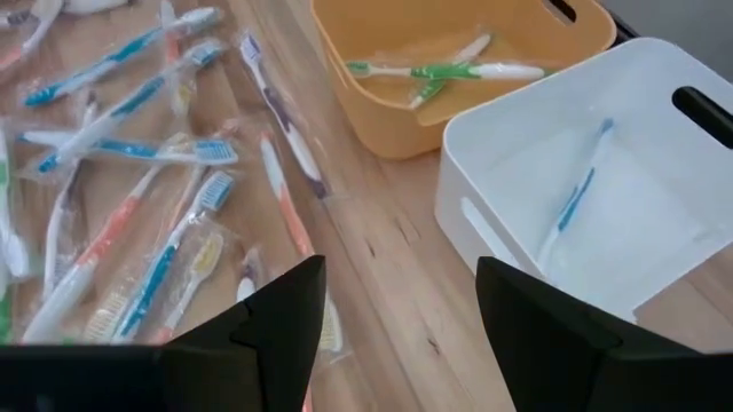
Horizontal side of the fingertips where the white bin near (x=596, y=206) appears: right
Best lateral move for the gripper to line up with the yellow bin near (x=459, y=57): right.
In image terms, the vertical direction the yellow bin near (x=459, y=57) must move to reach the white bin near (x=596, y=206) is down.
